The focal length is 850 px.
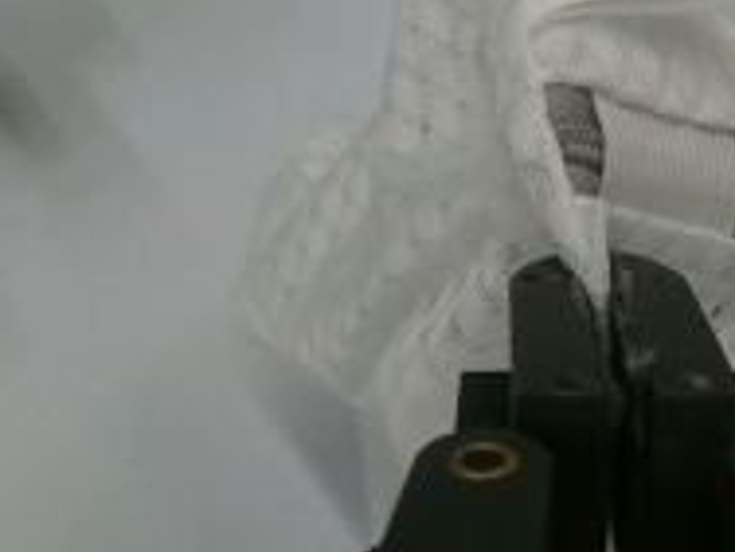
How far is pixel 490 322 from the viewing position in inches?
5.47

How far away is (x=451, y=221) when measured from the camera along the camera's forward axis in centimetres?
14.8

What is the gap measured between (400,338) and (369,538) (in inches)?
2.30

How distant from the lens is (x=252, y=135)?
27.5 cm

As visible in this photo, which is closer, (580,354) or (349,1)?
(580,354)

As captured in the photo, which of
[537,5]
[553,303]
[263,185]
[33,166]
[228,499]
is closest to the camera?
[553,303]

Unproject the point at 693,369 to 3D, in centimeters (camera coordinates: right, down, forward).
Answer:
(3.1, 0.9, 7.6)

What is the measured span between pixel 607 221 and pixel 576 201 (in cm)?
1.2

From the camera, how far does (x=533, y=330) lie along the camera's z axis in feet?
0.292

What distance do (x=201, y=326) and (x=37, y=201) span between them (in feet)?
0.272

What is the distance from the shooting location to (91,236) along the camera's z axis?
0.895 ft

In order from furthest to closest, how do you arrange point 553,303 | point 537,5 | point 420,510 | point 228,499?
point 228,499
point 537,5
point 553,303
point 420,510

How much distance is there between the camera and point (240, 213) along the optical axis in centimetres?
25.9

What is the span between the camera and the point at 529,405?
0.252 ft

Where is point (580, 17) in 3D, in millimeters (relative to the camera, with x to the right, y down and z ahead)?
(33, -40, 129)

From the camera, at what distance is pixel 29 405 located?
246mm

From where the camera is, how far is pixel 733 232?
12.9 centimetres

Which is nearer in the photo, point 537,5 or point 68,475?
point 537,5

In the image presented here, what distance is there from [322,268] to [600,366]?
102 millimetres

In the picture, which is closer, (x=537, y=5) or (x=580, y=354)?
(x=580, y=354)

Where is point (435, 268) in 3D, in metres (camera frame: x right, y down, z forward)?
(0.013, -0.001, 0.152)

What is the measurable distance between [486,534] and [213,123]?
0.238 m

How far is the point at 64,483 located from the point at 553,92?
0.539 ft
